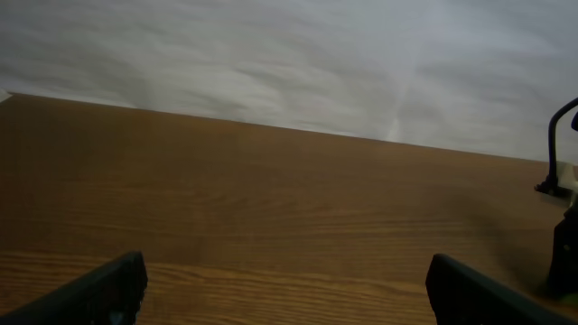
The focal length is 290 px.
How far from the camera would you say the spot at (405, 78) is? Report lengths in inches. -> Approximately 23.5 in.
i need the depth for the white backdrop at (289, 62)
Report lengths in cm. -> Approximately 58.1 cm.
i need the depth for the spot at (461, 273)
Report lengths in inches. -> Approximately 3.1 in.
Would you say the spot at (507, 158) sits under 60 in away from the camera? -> Yes.
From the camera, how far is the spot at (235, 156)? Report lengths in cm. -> Approximately 50.9 cm.
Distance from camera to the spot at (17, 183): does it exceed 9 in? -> Yes.
